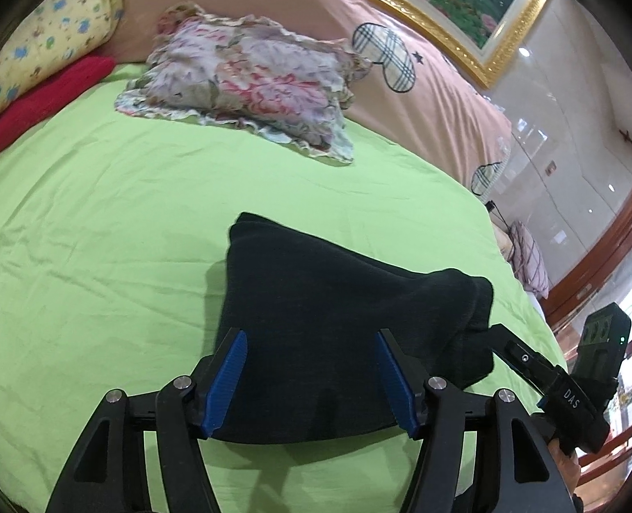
Is the surface at (x=339, y=107) nearer the camera than the surface at (x=264, y=95), or is it the reverse?
Looks like the surface at (x=264, y=95).
What's the camera's distance to the surface at (x=438, y=187)?
It's 26.2 in away.
For this photo, is the surface at (x=344, y=210) or the surface at (x=373, y=112) closer to the camera?
It's the surface at (x=344, y=210).
From the camera, how far is the surface at (x=256, y=307)?
The camera is 6.0 in from the surface at (x=256, y=307).
What's the camera depth reading for the surface at (x=238, y=100)?
It's about 14.5 in away.
Can you measure the surface at (x=238, y=100) to the surface at (x=344, y=210)?
Close to 10.7 in.
